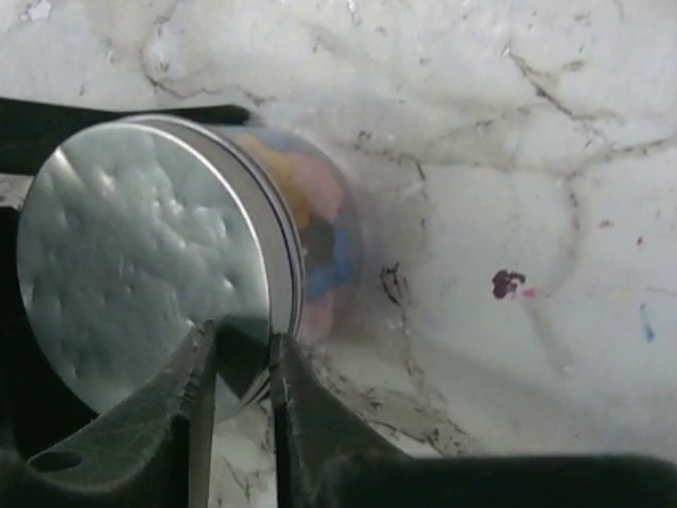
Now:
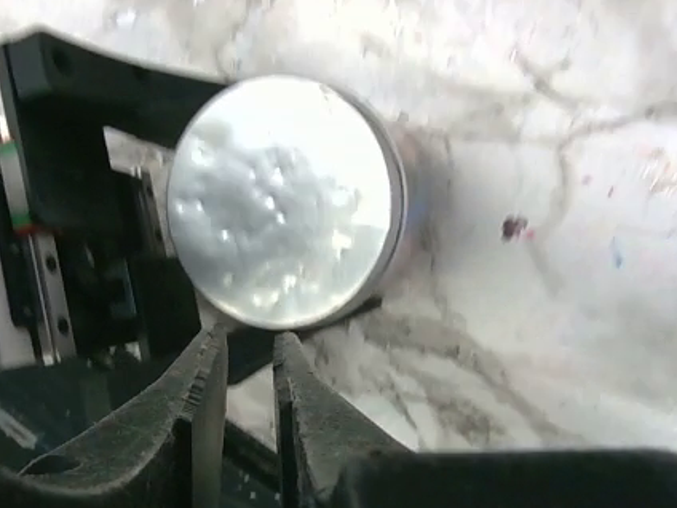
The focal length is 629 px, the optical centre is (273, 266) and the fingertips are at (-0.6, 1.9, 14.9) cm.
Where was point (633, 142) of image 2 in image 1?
[672, 173]
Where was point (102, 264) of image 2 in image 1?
out of view
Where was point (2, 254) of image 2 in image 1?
out of view
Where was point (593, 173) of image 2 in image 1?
[615, 214]
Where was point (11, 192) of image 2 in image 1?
out of view
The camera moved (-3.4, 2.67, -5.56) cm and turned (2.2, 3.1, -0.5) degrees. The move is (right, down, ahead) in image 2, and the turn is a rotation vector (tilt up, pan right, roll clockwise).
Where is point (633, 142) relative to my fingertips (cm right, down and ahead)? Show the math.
In image 1: (672, 173)
Lens distortion: small
Without the rotation = (672, 173) rotated by (-2.2, -3.1, 0.5) degrees = (625, 203)
Disparity in y = 203 - 142 = 61 px
Pixels from centre = 203 - 266 = -63 px
Depth = (focal length * move down - pixels from centre * move ahead) / disparity = (629 * 2.67 - (-63) * (-5.56)) / 61 = (1679.43 - 350.28) / 61 = 1329.15 / 61 = 21.8 cm
Right of the camera = (x - centre x) * depth / focal length = (633 - 273) * 21.8 / 629 = 12.5 cm
Down from the camera = (y - centre y) * depth / focal length = (142 - 266) * 21.8 / 629 = -4.3 cm
From the fingertips = (right, down, depth) - fingertips = (12.5, -4.3, 21.8) - (-0.6, 1.9, 14.9) = (13.1, -6.2, 6.9) cm
Between the fingers? no
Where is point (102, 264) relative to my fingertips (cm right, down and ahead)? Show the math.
In image 1: out of view, so can't triangulate
Depth by eye: about 23.4 cm
Right of the camera = (x - centre x) * depth / focal length = (102 - 273) * 23.4 / 629 = -6.4 cm
Down from the camera = (y - centre y) * depth / focal length = (264 - 266) * 23.4 / 629 = -0.1 cm
From the fingertips = (right, down, depth) - fingertips = (-6.4, -0.1, 23.4) - (-0.6, 1.9, 14.9) = (-5.8, -2.0, 8.5) cm
Between the fingers? no
